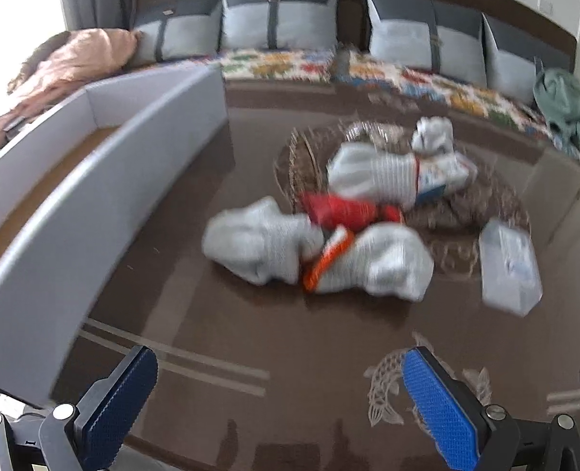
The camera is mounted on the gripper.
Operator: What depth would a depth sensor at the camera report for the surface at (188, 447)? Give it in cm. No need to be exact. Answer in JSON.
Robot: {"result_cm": 15}
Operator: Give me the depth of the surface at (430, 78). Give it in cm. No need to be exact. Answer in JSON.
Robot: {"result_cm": 98}
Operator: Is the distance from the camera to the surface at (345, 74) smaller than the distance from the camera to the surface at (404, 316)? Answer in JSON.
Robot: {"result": false}
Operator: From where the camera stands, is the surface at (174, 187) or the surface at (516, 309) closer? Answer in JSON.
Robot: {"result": "surface at (516, 309)"}
